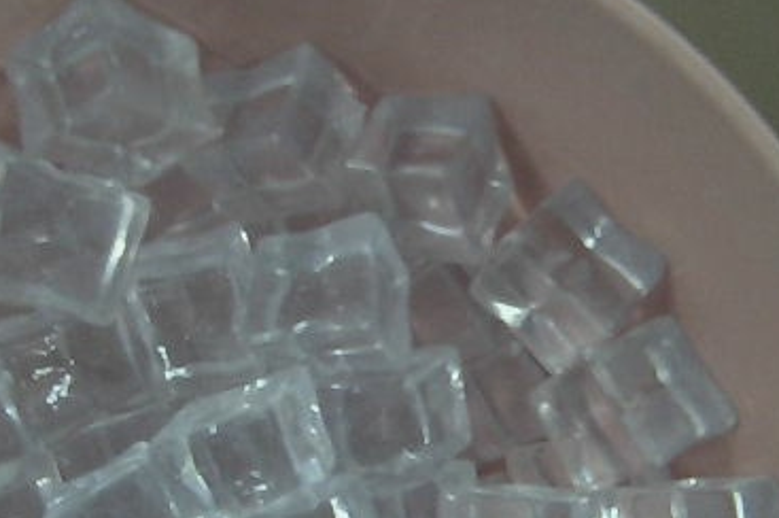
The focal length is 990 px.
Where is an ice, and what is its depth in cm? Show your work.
Pixel: (569, 272)
Edges: (515, 330), (620, 225)
Apparent span = sqrt((620 - 515)^2 + (330 - 225)^2) = 148 px
Physical span: about 2.8 cm
Distance = focal length * physical span / apparent span = 990 * 2.8 / 148 = 18.7 cm
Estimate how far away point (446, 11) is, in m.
0.18
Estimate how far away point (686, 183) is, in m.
0.18
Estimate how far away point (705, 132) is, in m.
0.18
